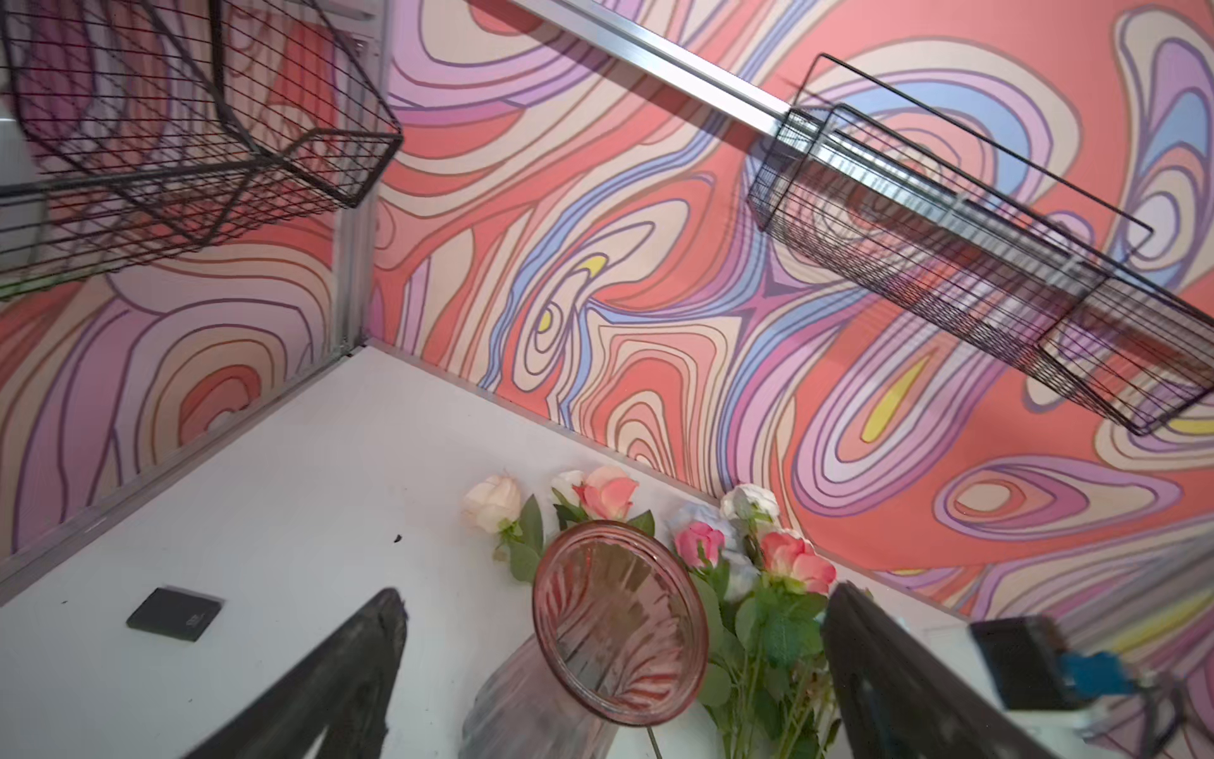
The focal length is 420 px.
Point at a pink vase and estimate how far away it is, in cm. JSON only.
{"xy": [592, 607], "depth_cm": 26.8}
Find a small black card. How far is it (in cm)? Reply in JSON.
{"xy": [174, 612], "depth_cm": 31.4}
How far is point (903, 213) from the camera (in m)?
0.478
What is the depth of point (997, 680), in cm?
18.2
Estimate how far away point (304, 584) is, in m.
0.366
